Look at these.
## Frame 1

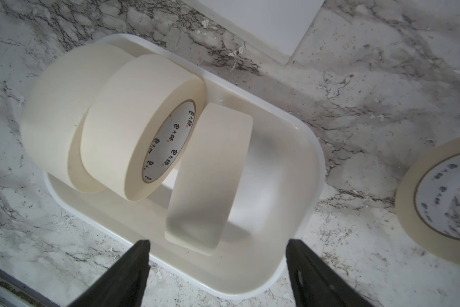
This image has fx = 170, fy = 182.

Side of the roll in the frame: left.
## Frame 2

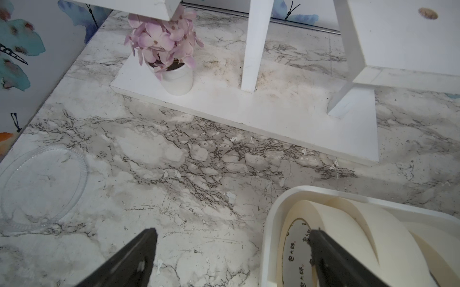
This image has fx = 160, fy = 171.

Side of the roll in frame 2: right.
